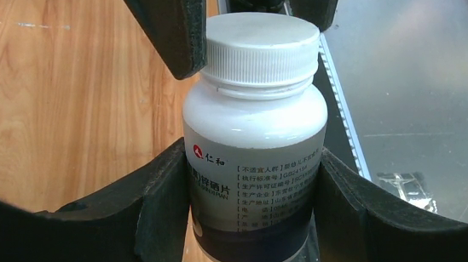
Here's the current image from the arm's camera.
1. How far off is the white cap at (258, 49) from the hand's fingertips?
7.1 centimeters
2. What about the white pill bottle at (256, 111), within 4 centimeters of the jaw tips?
nope
